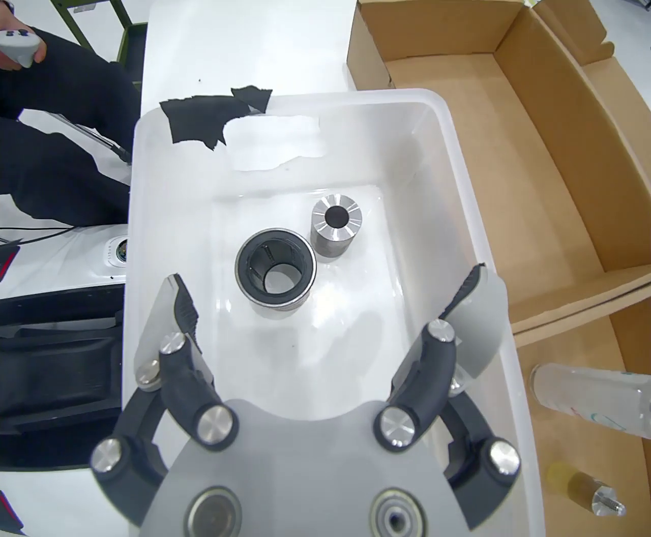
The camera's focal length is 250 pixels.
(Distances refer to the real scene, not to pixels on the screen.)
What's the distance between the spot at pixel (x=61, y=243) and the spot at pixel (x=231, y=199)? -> 47.6 centimetres
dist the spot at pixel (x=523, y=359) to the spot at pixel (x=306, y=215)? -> 23.9 centimetres
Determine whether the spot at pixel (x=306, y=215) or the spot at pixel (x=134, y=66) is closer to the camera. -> The spot at pixel (x=306, y=215)
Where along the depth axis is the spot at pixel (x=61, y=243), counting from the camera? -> 46.0 centimetres
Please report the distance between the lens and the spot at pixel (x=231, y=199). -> 23.6 centimetres
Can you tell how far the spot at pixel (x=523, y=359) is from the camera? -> 20.4 centimetres
